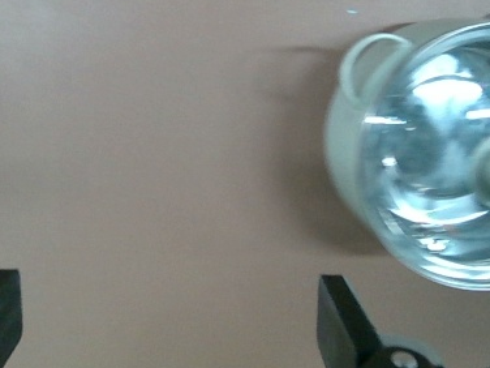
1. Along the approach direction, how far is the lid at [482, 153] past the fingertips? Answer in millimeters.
around 249 mm
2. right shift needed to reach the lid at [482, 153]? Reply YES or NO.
YES
